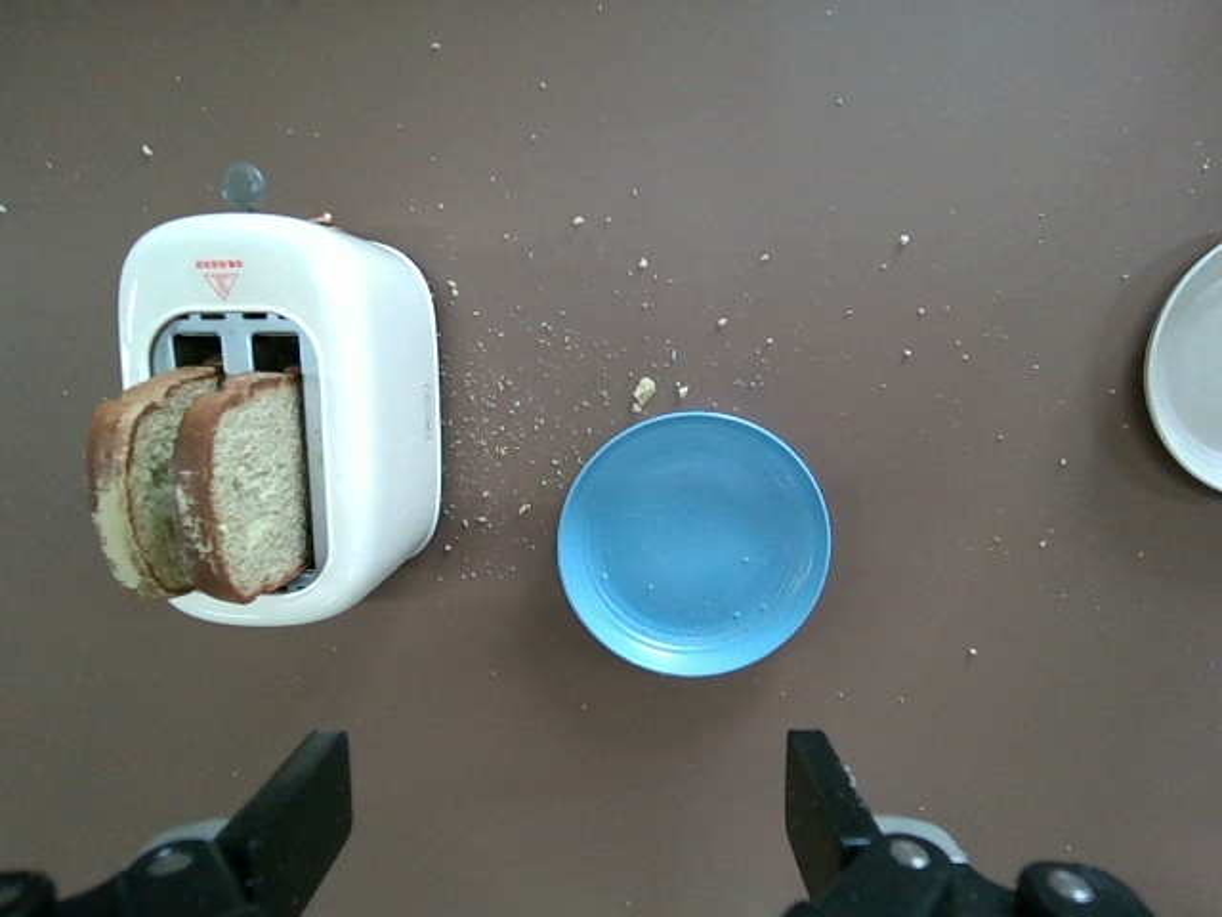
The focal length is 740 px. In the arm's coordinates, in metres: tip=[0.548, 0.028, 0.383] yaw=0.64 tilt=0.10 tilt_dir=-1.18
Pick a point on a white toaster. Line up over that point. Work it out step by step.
White toaster: pixel (373, 383)
Where the gripper would land: (615, 456)
Gap right in the image: about -0.127 m
Gap up in the image: about 0.064 m
Image right, in the arm's axes = (cos(yaw), sin(yaw)) = (cos(0.64), sin(0.64)) = (0.802, 0.597)
Image up, in the arm's axes = (-sin(yaw), cos(yaw)) = (-0.597, 0.802)
Move = gap right * image right + gap up * image up = -0.127 * (0.802, 0.597) + 0.064 * (-0.597, 0.802) = (-0.140, -0.024) m
New position = tip + move = (0.548, 0.028) + (-0.140, -0.024) = (0.408, 0.004) m
Length of the move = sqrt((-0.140)^2 + (-0.024)^2) = 0.142 m
Lined up already (within 0.02 m)? 0.142 >= 0.02, so no
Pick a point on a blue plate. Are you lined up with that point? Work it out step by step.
Blue plate: pixel (695, 545)
Where the gripper would land: (615, 456)
Gap right in the image: about 0.058 m
Gap up in the image: about -0.071 m
Image right, in the arm's axes = (cos(yaw), sin(yaw)) = (cos(0.64), sin(0.64)) = (0.802, 0.597)
Image up, in the arm's axes = (-sin(yaw), cos(yaw)) = (-0.597, 0.802)
Move = gap right * image right + gap up * image up = 0.058 * (0.802, 0.597) + (-0.071) * (-0.597, 0.802) = (0.089, -0.022) m
New position = tip + move = (0.548, 0.028) + (0.089, -0.022) = (0.637, 0.006) m
Length of the move = sqrt(0.089^2 + (-0.022)^2) = 0.092 m
Lined up (within 0.02 m)? 0.092 >= 0.02, so no
